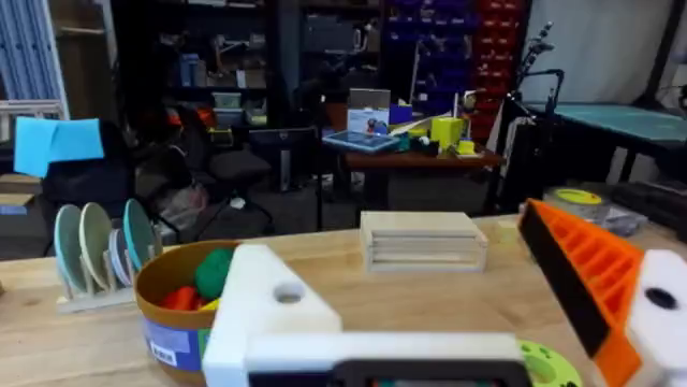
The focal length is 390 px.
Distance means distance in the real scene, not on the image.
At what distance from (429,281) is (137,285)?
38.5cm

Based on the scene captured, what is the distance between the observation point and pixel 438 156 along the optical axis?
1.635 meters

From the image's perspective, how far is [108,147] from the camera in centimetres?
171.6

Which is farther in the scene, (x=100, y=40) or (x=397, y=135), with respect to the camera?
(x=100, y=40)

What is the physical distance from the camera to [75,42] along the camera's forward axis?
2.873 meters

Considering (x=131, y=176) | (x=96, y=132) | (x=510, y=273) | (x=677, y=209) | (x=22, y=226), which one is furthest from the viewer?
(x=22, y=226)

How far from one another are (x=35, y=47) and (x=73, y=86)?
0.350 m

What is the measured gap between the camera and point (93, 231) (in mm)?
490

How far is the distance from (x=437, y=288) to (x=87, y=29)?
349.7 centimetres

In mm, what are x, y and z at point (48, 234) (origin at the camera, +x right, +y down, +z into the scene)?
(-1883, 242, 2520)

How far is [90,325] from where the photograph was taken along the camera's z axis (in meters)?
0.468

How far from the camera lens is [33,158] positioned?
1.597 meters

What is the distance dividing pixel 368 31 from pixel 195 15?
5.485 ft

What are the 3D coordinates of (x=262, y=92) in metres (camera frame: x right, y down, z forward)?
(-0.775, -1.035, 3.881)

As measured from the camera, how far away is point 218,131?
295.8 centimetres

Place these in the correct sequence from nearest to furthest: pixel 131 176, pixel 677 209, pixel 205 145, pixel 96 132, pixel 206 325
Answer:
pixel 206 325, pixel 677 209, pixel 96 132, pixel 131 176, pixel 205 145

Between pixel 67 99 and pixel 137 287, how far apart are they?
9.818 ft

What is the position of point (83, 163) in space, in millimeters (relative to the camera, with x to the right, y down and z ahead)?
(-1136, -147, 1724)

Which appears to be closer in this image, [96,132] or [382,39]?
[96,132]

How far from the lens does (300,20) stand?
3.748 meters

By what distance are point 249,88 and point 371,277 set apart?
360.1 centimetres

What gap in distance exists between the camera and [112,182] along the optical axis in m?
1.801

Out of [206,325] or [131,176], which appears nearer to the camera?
[206,325]
